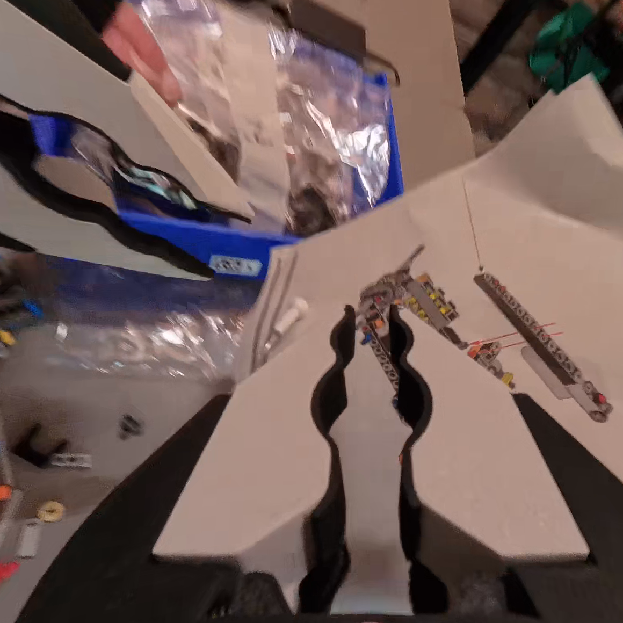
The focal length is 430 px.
- So how much further back is the spot at pixel [75, 496] than the curled instruction page seen at [584, 254], then? Round it.
- 16 centimetres
- What's the length of the vector from the curled instruction page seen at [584, 254] to the spot at pixel [200, 523]? Round it.
- 17 centimetres
- Please verify whether the lens is less than 22 centimetres from the spot at pixel [129, 377]. (Y/N)
- N
- What's the camera depth reading for the spot at pixel [580, 288]? Round it.
- 16 centimetres
- Tell me if the spot at pixel [176, 394] is farther away than the spot at pixel [200, 523]. (Y/N)
- Y
